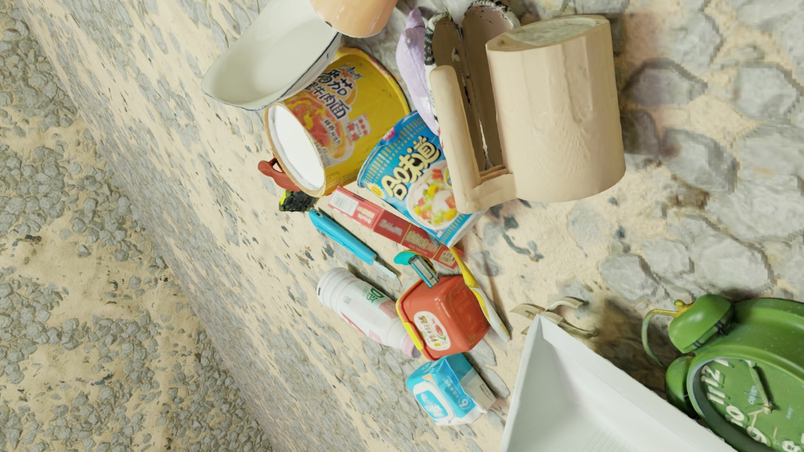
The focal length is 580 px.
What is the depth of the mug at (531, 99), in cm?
39.2
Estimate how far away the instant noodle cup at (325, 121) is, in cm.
61.6
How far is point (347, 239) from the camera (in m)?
0.844
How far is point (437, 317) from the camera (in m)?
0.644
